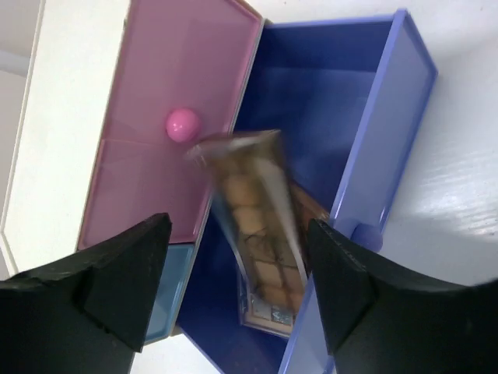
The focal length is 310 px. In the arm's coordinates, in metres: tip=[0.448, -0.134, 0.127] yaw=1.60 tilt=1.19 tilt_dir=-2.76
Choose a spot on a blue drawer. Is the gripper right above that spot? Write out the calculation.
Blue drawer: pixel (343, 85)
Going straight down, the gripper lands at: (267, 226)
Error right in the picture ≈ 0.016 m
Error up in the picture ≈ 0.111 m
Picture right, in the arm's axes = (cos(yaw), sin(yaw)) = (cos(1.60), sin(1.60)) = (-0.029, 1.000)
Picture up, in the arm's axes = (-sin(yaw), cos(yaw)) = (-1.000, -0.029)
Move = error right * picture right + error up * picture up = 0.016 * (-0.029, 1.000) + 0.111 * (-1.000, -0.029) = (-0.111, 0.013) m
Goal = tip + move = (0.448, -0.134) + (-0.111, 0.013) = (0.337, -0.121) m
Distance to move = sqrt((-0.111)^2 + 0.013^2) = 0.112 m
Lined up (within 0.02 m)? 0.112 >= 0.02, so no
